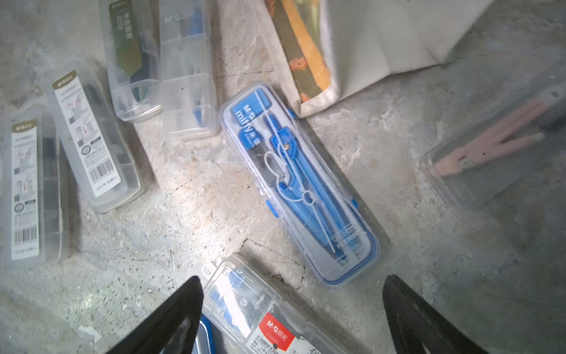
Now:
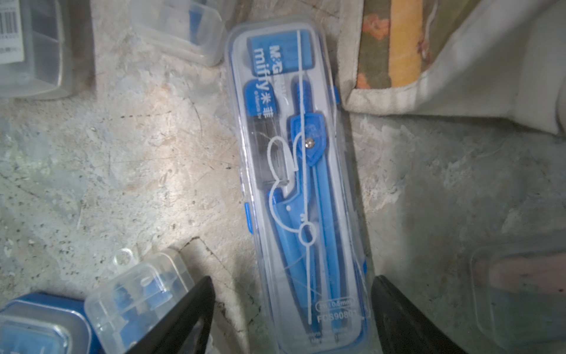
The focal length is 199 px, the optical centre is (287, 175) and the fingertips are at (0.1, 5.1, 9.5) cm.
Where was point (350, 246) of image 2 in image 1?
[338, 193]
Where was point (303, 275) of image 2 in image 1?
[317, 223]
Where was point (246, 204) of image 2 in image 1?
[267, 201]
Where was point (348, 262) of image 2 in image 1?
[341, 202]
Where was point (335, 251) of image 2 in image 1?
[330, 200]
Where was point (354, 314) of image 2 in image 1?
[359, 232]
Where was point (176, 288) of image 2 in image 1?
[246, 272]
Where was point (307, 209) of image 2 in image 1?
[302, 184]
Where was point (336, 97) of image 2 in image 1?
[291, 114]
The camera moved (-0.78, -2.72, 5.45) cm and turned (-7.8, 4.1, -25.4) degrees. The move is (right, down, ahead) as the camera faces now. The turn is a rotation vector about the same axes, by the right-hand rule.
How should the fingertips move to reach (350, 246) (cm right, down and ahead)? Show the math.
In image 1: (338, 193)
Lens distortion: small
With the camera's turn undone = (338, 193) rotated by (7.8, -4.1, 25.4) degrees = (317, 183)
Parallax in y = 183 - 246 = -63 px
Pixels from centre = 183 - 175 = 8 px
Depth = (focal length × move down - pixels from centre × move ahead) / parallax = (199 × (-2.72) - 8 × 5.45) / (-63) = (-541.28 - 43.6) / (-63) = -584.88 / (-63) = 9.3 cm
Right of the camera ≈ 2.9 cm
Down from the camera ≈ 3.1 cm
Offset = (right, down, depth) - fingertips = (2.9, 3.1, 9.3) - (0.1, 5.1, 9.5) = (2.8, -2.0, -0.2) cm
Between the fingers? no
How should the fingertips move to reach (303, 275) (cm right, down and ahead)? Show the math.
In image 1: (317, 223)
Lens distortion: small
With the camera's turn undone = (317, 223) rotated by (7.8, -4.1, 25.4) degrees = (286, 201)
Parallax in y = 201 - 275 = -74 px
Pixels from centre = 201 - 175 = 26 px
Depth = (focal length × move down - pixels from centre × move ahead) / parallax = (199 × (-2.72) - 26 × 5.45) / (-74) = (-541.28 - 141.7) / (-74) = -682.98 / (-74) = 9.2 cm
Right of the camera ≈ 0.7 cm
Down from the camera ≈ 4.3 cm
Offset = (right, down, depth) - fingertips = (0.7, 4.3, 9.2) - (0.1, 5.1, 9.5) = (0.6, -0.8, -0.3) cm
Between the fingers? yes
